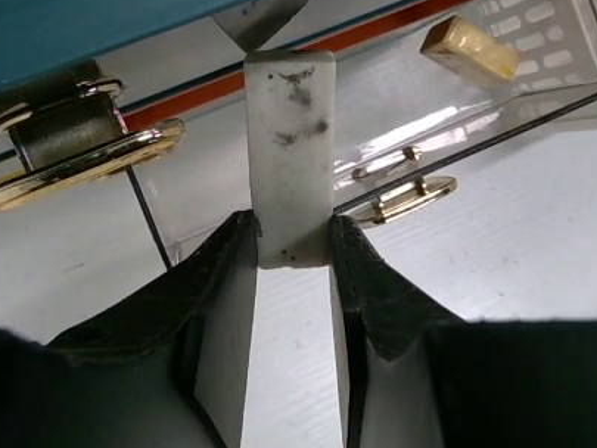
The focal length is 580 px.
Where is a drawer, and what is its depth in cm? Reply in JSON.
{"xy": [487, 118], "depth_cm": 34.2}
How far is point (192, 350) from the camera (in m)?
0.08
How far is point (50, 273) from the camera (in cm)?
28.7
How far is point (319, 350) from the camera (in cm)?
31.9
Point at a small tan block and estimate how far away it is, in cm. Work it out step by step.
Location: (470, 47)
Edge pixels: (429, 31), (513, 73)
Apparent size = sqrt((513 - 429)^2 + (73 - 31)^2) = 94 px
Actual size ≈ 3.6 cm
Depth = focal length * actual size / apparent size = 580 * 3.6 / 94 = 22.2 cm
